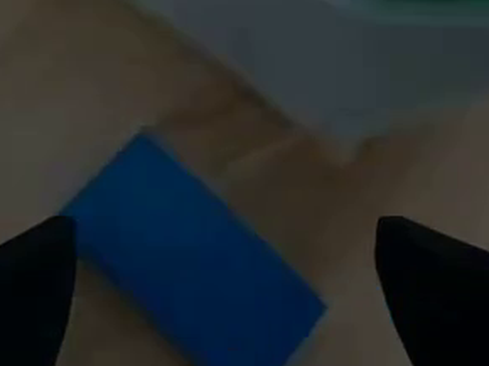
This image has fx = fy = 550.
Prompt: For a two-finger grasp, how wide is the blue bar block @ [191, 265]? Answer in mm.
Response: 31 millimeters

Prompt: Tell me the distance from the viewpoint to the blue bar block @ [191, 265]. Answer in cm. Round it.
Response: 13 centimeters

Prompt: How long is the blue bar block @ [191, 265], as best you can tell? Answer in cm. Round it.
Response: 6 centimeters

